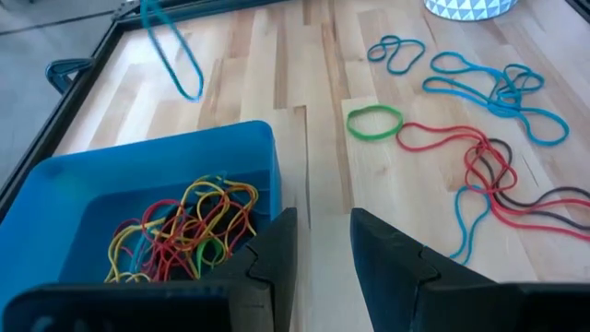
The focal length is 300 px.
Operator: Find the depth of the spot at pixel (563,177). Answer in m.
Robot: Around 0.267 m.
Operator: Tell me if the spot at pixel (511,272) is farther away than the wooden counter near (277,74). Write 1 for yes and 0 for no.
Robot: 0
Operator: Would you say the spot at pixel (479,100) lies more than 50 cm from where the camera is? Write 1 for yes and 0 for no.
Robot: 0
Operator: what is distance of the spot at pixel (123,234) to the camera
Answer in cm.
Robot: It's about 31.1 cm away.
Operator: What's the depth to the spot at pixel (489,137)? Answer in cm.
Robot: Roughly 30.4 cm from the viewpoint.
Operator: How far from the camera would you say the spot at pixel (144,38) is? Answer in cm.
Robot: Roughly 56.1 cm.
